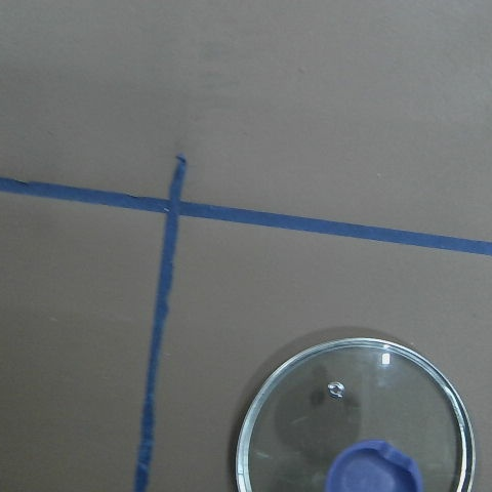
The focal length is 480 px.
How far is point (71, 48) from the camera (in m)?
0.330
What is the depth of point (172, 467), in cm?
33.4
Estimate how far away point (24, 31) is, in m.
0.326
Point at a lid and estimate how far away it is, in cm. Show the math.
Pixel: (347, 392)
Edge pixels: (247, 415), (466, 415)
Apparent size = 466 − 247 = 219 px
Real size ≈ 16.3 cm
Distance from the camera = focal length × real size ÷ apparent size = 480 × 16.3 ÷ 219 = 35.7 cm
